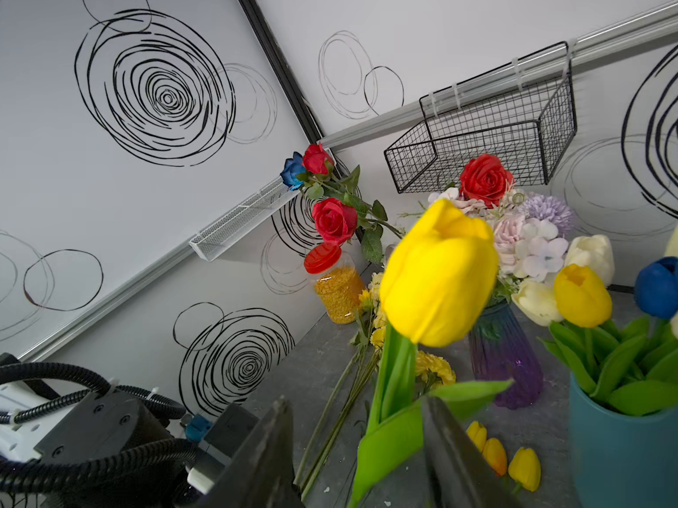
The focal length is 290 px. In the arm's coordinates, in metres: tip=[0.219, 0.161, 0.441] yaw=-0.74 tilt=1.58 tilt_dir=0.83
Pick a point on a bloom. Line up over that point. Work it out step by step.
Bloom: pixel (665, 284)
Spot straight below the gripper: (387, 460)
Error right in the picture: about 0.189 m
Error up in the picture: about 0.114 m
Picture right, in the arm's axes = (cos(yaw), sin(yaw)) = (cos(-0.74), sin(-0.74)) = (0.738, -0.674)
Picture up, in the arm's axes = (-sin(yaw), cos(yaw)) = (0.674, 0.738)
Move = error right * picture right + error up * picture up = 0.189 * (0.738, -0.674) + 0.114 * (0.674, 0.738) = (0.216, -0.043) m
Target = tip + move = (0.219, 0.161) + (0.216, -0.043) = (0.435, 0.118) m
Length of the move = sqrt(0.216^2 + (-0.043)^2) = 0.220 m
Lined up to begin with (within 0.02 m)? 0.220 >= 0.02, so no
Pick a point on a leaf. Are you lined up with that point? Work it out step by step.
Leaf: pixel (641, 397)
Spot straight below the gripper: (387, 460)
Error right in the picture: about 0.159 m
Error up in the picture: about 0.095 m
Picture right, in the arm's axes = (cos(yaw), sin(yaw)) = (cos(-0.74), sin(-0.74)) = (0.738, -0.674)
Picture up, in the arm's axes = (-sin(yaw), cos(yaw)) = (0.674, 0.738)
Move = error right * picture right + error up * picture up = 0.159 * (0.738, -0.674) + 0.095 * (0.674, 0.738) = (0.181, -0.037) m
Target = tip + move = (0.219, 0.161) + (0.181, -0.037) = (0.400, 0.124) m
Length of the move = sqrt(0.181^2 + (-0.037)^2) = 0.185 m
Lined up (within 0.02 m)? 0.185 >= 0.02, so no
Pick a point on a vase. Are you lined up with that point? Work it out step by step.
Vase: pixel (504, 357)
Spot straight below the gripper: (387, 460)
Error right in the picture: about 0.103 m
Error up in the picture: about 0.265 m
Picture right, in the arm's axes = (cos(yaw), sin(yaw)) = (cos(-0.74), sin(-0.74)) = (0.738, -0.674)
Picture up, in the arm's axes = (-sin(yaw), cos(yaw)) = (0.674, 0.738)
Move = error right * picture right + error up * picture up = 0.103 * (0.738, -0.674) + 0.265 * (0.674, 0.738) = (0.255, 0.126) m
Target = tip + move = (0.219, 0.161) + (0.255, 0.126) = (0.474, 0.287) m
Length of the move = sqrt(0.255^2 + 0.126^2) = 0.284 m
Lined up (within 0.02 m)? 0.284 >= 0.02, so no
